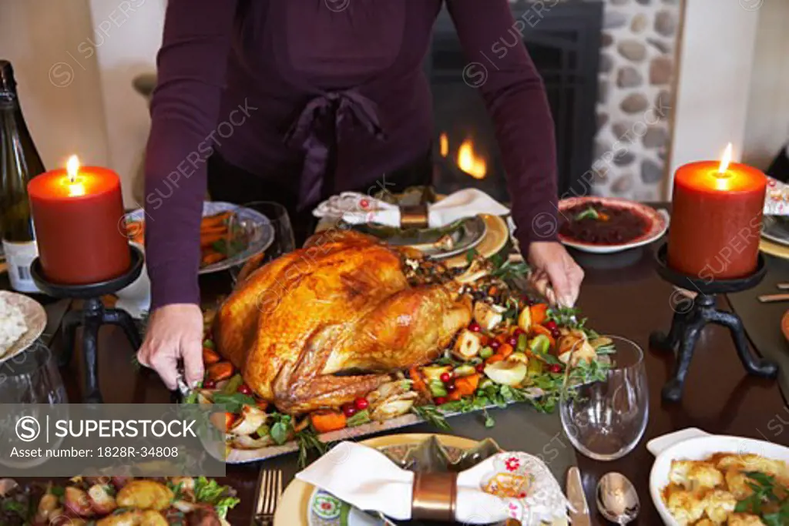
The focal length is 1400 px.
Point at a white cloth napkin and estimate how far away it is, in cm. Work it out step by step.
Position in the image: (391, 212)
Endpoints: (313, 210), (506, 207)
Size in pixels = √((506 - 313)² + (210 - 207)²) = 193 px
True size ≈ 28.3 cm
Distance = focal length × true size / size in pixels = 1400 × 28.3 / 193 = 205.3 cm
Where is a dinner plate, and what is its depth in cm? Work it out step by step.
Position in the image: (248, 223)
Endpoints: (126, 214), (273, 239)
Size in pixels = √((273 - 126)² + (239 - 214)²) = 149 px
True size ≈ 21.9 cm
Distance = focal length × true size / size in pixels = 1400 × 21.9 / 149 = 205.8 cm
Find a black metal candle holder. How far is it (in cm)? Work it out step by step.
Position in the image: (700, 319)
Endpoints: (666, 244), (681, 397)
Size in pixels = √((681 - 666)² + (397 - 244)²) = 154 px
True size ≈ 18.5 cm
Distance = focal length × true size / size in pixels = 1400 × 18.5 / 154 = 168.2 cm
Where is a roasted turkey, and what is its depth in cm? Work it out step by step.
Position in the image: (334, 320)
Endpoints: (219, 346), (465, 296)
Size in pixels = √((465 - 219)² + (346 - 296)²) = 251 px
True size ≈ 29.6 cm
Distance = focal length × true size / size in pixels = 1400 × 29.6 / 251 = 165.1 cm
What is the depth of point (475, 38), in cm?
195.6
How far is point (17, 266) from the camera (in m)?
1.912
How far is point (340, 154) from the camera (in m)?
2.194
